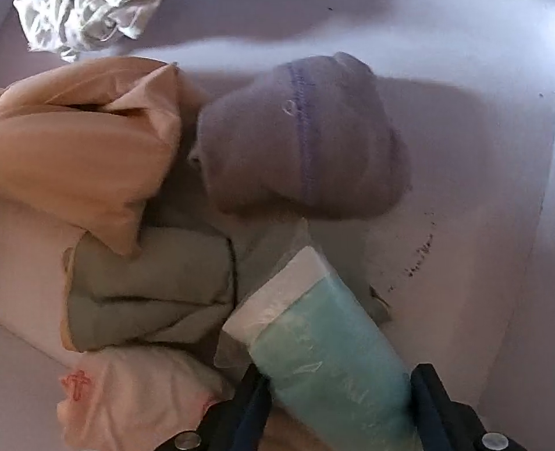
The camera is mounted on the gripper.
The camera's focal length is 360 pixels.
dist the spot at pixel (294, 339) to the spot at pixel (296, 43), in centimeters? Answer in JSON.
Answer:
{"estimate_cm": 16.7}
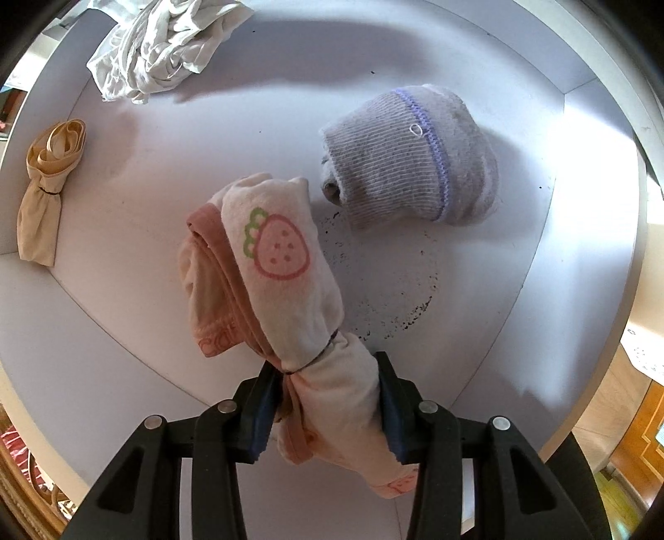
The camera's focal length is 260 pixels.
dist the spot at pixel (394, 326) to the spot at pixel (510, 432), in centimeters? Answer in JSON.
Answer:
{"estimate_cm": 10.4}
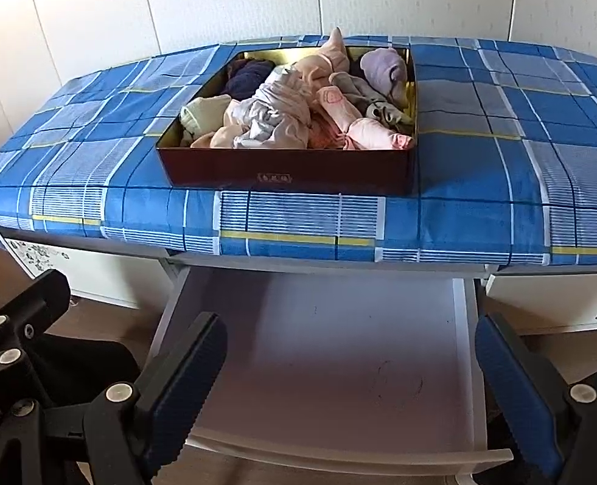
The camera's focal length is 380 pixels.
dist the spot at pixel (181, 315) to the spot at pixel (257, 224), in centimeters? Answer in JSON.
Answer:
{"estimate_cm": 24.9}
